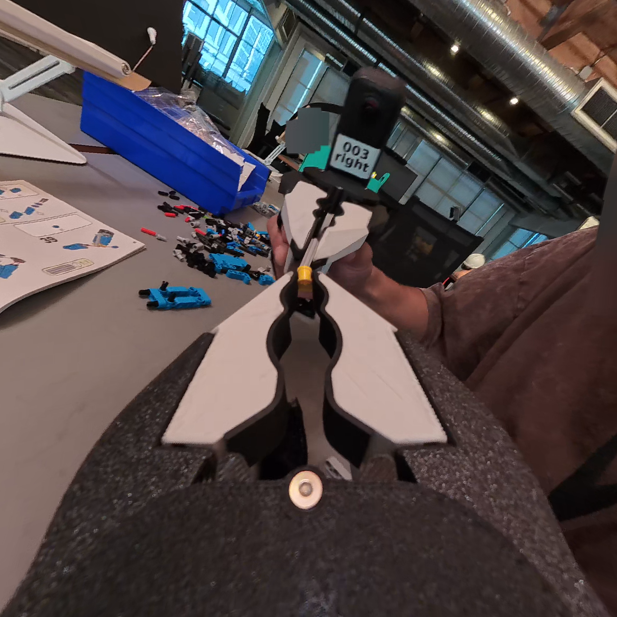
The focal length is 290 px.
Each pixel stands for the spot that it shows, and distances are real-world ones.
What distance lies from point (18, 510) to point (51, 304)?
0.437 ft

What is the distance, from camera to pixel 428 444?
0.064m

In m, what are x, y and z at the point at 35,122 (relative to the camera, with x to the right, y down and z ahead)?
(-0.387, -0.263, 0.405)

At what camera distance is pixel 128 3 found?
337 millimetres

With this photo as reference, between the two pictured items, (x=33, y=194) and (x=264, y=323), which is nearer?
(x=264, y=323)

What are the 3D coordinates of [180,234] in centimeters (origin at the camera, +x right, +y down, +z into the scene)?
(-17.6, -10.2, 39.5)

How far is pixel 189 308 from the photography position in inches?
11.23

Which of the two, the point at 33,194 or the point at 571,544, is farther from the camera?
the point at 33,194

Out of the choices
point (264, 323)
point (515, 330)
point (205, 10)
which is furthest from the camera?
point (205, 10)

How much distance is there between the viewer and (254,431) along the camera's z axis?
6.8cm

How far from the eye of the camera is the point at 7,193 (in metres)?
0.263

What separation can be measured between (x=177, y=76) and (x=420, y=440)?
0.585 metres

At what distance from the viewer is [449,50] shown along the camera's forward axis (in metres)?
4.019

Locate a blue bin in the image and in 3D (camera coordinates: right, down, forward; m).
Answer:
(158, 143), at (-0.249, -0.274, 0.476)

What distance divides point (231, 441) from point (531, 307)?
15.45 inches

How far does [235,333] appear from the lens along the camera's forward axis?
94mm

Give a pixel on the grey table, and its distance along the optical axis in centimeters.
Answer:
(57,367), 17.5 centimeters

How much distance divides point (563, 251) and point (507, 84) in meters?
4.066

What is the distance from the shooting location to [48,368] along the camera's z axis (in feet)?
0.564
